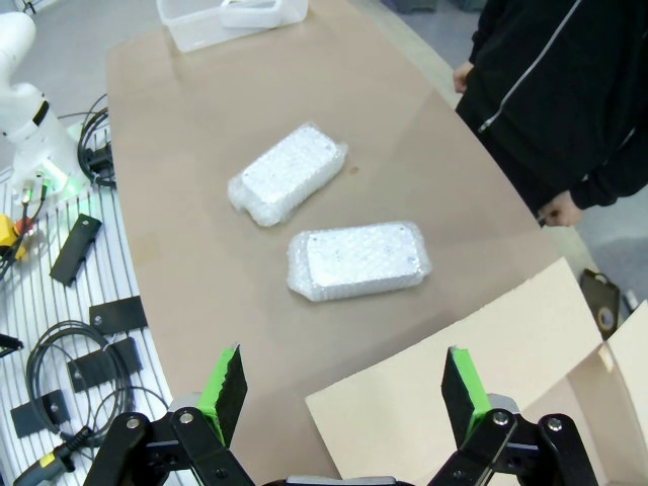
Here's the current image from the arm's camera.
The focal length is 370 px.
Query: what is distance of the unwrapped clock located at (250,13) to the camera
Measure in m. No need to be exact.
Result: 0.63
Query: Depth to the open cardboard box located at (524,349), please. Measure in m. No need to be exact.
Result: 0.34
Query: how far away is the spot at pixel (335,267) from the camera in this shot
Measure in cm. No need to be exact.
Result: 43
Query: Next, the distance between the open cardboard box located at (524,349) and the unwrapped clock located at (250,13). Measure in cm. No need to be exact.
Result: 75
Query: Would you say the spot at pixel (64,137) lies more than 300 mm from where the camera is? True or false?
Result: true
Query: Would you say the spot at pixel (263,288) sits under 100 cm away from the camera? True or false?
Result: true
